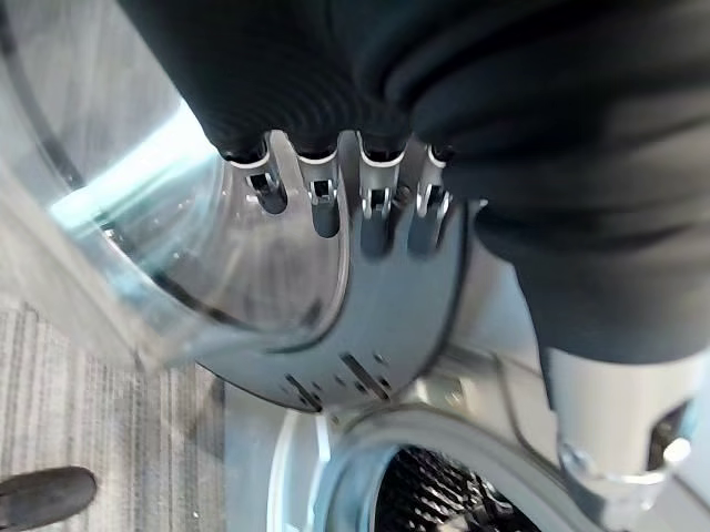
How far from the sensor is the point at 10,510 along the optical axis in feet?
1.297

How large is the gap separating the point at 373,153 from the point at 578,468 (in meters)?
0.111

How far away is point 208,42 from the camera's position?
0.060 metres

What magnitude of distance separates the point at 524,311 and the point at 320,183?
128 mm

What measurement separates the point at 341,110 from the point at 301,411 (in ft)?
1.082

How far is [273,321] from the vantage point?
0.281m

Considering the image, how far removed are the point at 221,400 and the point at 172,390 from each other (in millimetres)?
75

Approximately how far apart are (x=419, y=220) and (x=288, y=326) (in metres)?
0.158

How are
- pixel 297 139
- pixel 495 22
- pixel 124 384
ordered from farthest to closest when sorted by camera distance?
pixel 124 384 > pixel 297 139 > pixel 495 22

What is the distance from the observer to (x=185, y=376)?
1.863 ft

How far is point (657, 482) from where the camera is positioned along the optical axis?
0.224ft

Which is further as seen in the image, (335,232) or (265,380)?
(265,380)

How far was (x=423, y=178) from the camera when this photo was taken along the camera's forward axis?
144 millimetres

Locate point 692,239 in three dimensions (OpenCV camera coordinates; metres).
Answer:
(0.046, -0.007, 0.048)

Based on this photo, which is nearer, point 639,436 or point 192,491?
point 639,436

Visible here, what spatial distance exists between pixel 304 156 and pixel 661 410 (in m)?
0.117

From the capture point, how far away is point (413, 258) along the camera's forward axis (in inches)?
7.36

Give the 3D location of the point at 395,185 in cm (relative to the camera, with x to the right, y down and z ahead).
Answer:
(1.4, -4.4, 15.1)

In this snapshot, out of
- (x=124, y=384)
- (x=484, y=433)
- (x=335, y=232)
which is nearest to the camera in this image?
(x=335, y=232)

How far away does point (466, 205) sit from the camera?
0.533 feet

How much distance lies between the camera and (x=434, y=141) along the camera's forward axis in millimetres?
64

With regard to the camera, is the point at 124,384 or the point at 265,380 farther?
the point at 124,384

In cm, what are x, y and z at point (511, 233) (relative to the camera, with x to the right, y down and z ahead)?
(2.6, -1.0, 6.1)
